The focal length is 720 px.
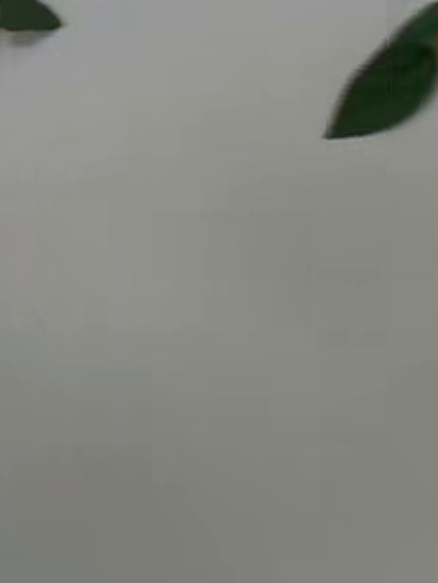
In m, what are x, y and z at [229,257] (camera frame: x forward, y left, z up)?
(0.433, -0.007, 0.020)

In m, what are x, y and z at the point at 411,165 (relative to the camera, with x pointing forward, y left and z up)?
(0.397, -0.105, 0.068)

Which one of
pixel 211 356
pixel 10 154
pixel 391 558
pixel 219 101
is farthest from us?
pixel 10 154

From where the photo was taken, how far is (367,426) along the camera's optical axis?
34.8cm

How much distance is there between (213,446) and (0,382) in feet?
0.579

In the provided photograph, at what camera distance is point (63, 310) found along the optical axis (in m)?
0.483

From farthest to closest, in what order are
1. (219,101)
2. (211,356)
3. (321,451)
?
(219,101) > (211,356) > (321,451)

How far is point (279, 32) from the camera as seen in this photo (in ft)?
1.605

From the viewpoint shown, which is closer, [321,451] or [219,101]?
[321,451]

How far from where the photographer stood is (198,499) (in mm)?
377

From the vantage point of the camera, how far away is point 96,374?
0.447 m

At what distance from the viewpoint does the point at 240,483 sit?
0.369m

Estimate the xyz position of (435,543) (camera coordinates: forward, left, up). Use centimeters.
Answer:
(31.0, -9.6, -11.2)

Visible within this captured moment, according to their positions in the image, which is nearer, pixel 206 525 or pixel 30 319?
pixel 206 525

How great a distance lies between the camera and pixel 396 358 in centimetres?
35.5

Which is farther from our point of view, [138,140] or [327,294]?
[138,140]

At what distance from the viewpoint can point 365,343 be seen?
1.201 feet

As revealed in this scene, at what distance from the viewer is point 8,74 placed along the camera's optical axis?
63.4 centimetres

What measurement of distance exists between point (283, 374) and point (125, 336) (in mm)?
114

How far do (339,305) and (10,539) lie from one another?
0.793 ft

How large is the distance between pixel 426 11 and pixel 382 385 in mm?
228

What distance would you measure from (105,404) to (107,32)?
31.4 cm

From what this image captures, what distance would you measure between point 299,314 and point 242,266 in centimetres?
5.1
